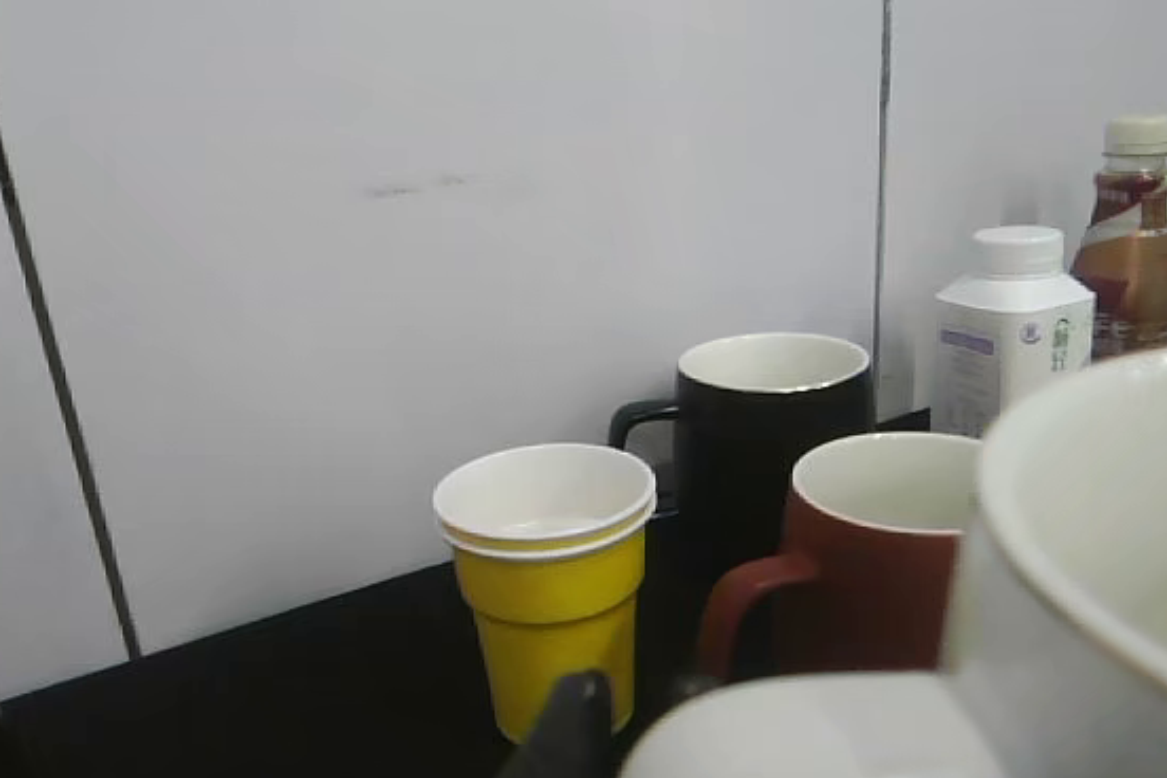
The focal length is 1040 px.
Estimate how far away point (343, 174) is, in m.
0.404
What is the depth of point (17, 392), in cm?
36.4
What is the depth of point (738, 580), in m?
0.312
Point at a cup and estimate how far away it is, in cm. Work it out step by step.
Location: (533, 603)
Opposite edges: (467, 601), (641, 578)
Apparent size = sqrt((641 - 467)**2 + (601 - 578)**2) = 176 px
Physical size ~ 5.6 cm
Distance from the camera = focal length * physical size / apparent size = 1040 * 5.6 / 176 = 33.1 cm
